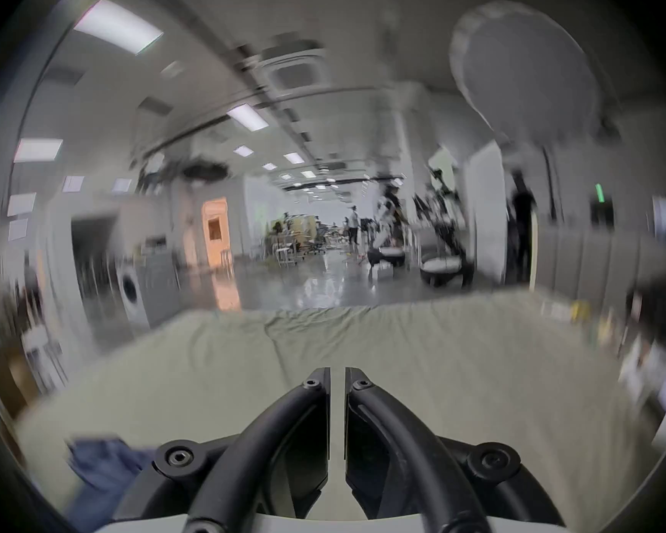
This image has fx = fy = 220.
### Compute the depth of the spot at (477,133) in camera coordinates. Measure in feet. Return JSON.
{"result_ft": 16.2}

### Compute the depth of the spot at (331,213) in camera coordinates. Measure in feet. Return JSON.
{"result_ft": 22.7}

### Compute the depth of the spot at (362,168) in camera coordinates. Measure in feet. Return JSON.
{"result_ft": 22.6}

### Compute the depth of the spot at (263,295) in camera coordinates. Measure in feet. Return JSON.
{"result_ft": 10.4}

